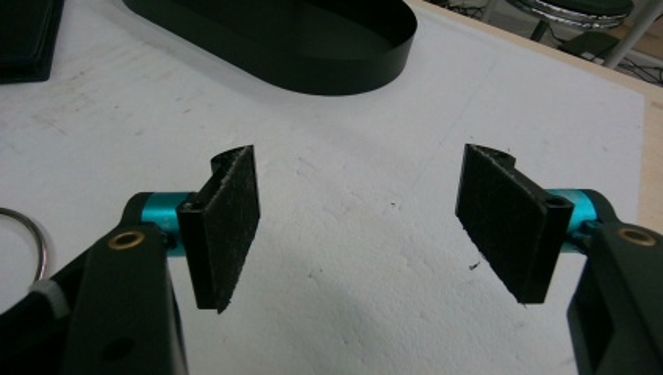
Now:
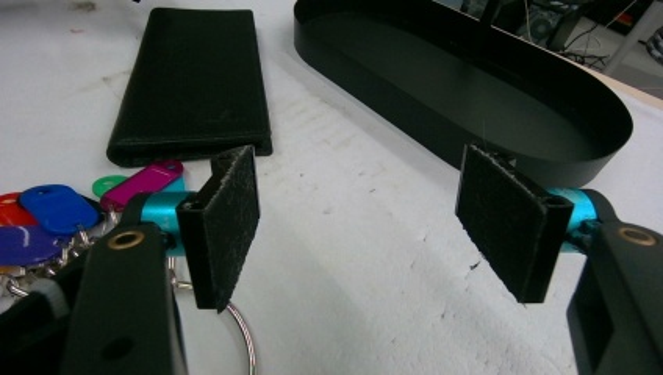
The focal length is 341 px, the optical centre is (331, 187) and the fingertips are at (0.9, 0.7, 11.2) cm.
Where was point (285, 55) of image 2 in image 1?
[110, 6]
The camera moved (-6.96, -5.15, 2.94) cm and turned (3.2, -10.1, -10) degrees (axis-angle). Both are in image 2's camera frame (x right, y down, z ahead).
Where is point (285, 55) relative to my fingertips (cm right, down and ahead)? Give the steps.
In image 1: (110, 6)
Lens distortion: small
Corrected for the turn = (110, 6) rotated by (-3.2, 10.1, 10) degrees = (220, 17)
Shift in x = 220 - 285 = -65 px
Pixels from centre = 220 - 331 = -111 px
Depth = (focal length * move right - pixels from centre * move ahead) / shift = (341 * (-6.96) - (-111) * 2.94) / (-65) = (-2373.36 - (-326.34)) / (-65) = -2047.02 / (-65) = 31.5 cm
Right of the camera = (x - centre x) * depth / focal length = (285 - 331) * 31.5 / 341 = -4.2 cm
Down from the camera = (y - centre y) * depth / focal length = (55 - 187) * 31.5 / 341 = -12.2 cm
From the fingertips = (right, down, depth) - fingertips = (-4.2, -12.2, 31.5) - (0.9, 0.7, 11.2) = (-5.1, -12.9, 20.3) cm
Is that point where the fingertips would close? no
